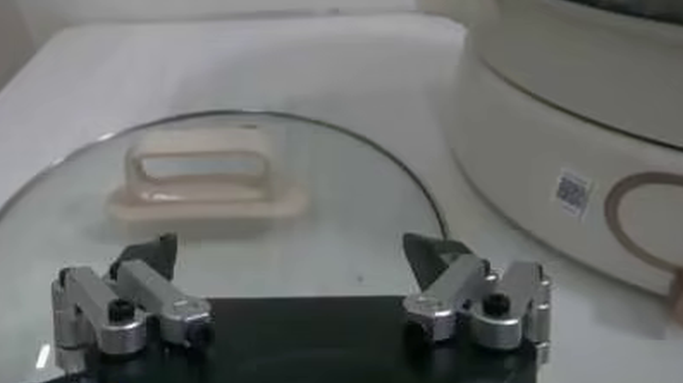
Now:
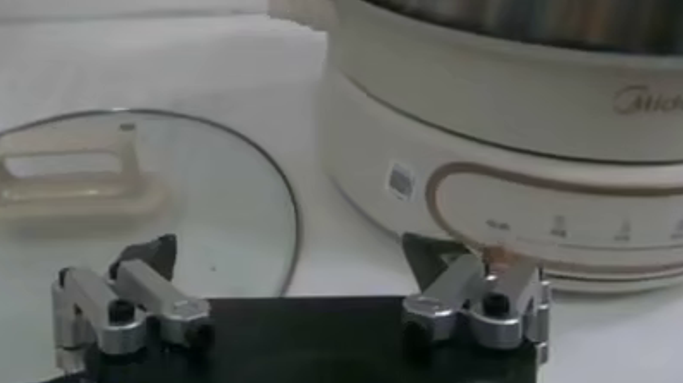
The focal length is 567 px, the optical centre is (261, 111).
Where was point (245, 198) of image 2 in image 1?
[381, 204]
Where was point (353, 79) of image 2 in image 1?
[514, 80]
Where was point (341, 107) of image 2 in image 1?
[495, 110]
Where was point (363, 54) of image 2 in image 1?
[533, 52]
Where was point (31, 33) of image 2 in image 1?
[133, 33]
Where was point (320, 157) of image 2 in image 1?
[456, 162]
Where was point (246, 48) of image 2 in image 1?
[354, 49]
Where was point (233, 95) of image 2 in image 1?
[348, 96]
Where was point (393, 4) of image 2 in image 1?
out of view
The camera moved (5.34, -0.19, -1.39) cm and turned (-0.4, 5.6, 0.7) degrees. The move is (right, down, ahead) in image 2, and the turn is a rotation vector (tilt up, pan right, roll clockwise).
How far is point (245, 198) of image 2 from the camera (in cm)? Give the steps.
Match in image 1: (381, 204)
Lens distortion: small
Without the rotation = (381, 204) rotated by (0.4, -5.6, -0.7) degrees = (325, 197)
Parallax in x = 325 - 245 = 80 px
Pixels from centre = 325 - 261 = 64 px
Depth = (focal length * move right - pixels from centre * move ahead) / parallax = (567 * 5.34 - 64 * (-1.39)) / 80 = (3027.78 - (-88.96)) / 80 = 3116.74 / 80 = 39.0 cm
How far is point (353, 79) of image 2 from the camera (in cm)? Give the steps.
Match in image 1: (514, 80)
Lens distortion: small
Without the rotation = (514, 80) rotated by (0.4, -5.6, -0.7) degrees = (450, 75)
Parallax in x = 450 - 353 = 97 px
Pixels from centre = 450 - 261 = 189 px
Depth = (focal length * move right - pixels from centre * move ahead) / parallax = (567 * 5.34 - 189 * (-1.39)) / 97 = (3027.78 - (-262.71)) / 97 = 3290.49 / 97 = 33.9 cm
